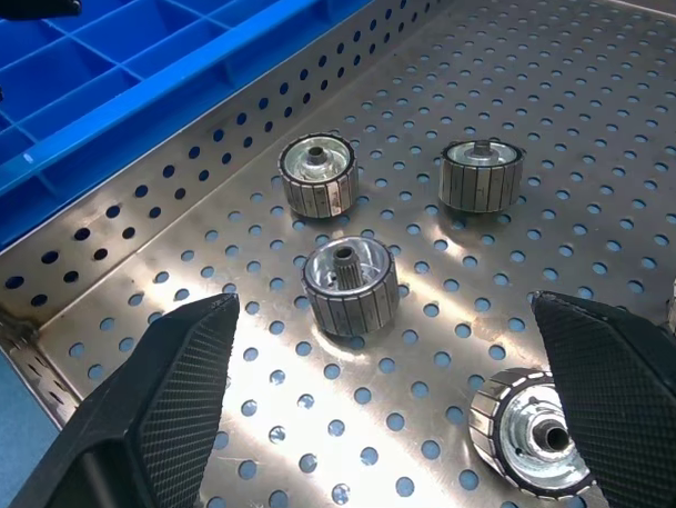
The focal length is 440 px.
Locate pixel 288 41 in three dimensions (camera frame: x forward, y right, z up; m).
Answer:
(0.269, -0.031, 0.130)

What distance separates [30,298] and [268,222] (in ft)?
0.400

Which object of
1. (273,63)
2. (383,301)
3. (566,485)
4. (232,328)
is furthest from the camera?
(273,63)

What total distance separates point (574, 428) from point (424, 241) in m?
0.158

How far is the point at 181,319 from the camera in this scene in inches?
3.09

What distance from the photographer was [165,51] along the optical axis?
279 mm

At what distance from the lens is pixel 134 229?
0.236 metres

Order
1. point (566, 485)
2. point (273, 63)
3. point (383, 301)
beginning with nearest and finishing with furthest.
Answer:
point (566, 485) < point (383, 301) < point (273, 63)

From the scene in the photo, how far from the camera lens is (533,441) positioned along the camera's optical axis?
0.145 m

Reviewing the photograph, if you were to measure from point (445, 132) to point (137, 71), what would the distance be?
19.8 centimetres

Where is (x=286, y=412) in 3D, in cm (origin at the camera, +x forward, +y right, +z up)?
(18.7, -2.2, -6.8)

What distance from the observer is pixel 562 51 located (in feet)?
1.079

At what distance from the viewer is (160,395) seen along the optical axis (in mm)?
62

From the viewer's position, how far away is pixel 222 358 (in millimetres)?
90

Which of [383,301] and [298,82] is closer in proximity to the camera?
[383,301]

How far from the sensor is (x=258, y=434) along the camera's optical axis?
182 mm

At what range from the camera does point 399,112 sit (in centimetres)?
30.1

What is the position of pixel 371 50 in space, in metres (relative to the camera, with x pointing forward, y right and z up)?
(0.327, 0.025, 0.151)

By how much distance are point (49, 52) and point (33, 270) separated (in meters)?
0.154

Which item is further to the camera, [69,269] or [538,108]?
[538,108]

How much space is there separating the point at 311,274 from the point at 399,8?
0.767ft

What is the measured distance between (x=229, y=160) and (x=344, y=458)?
0.179 meters

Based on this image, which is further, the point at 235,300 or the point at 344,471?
the point at 344,471
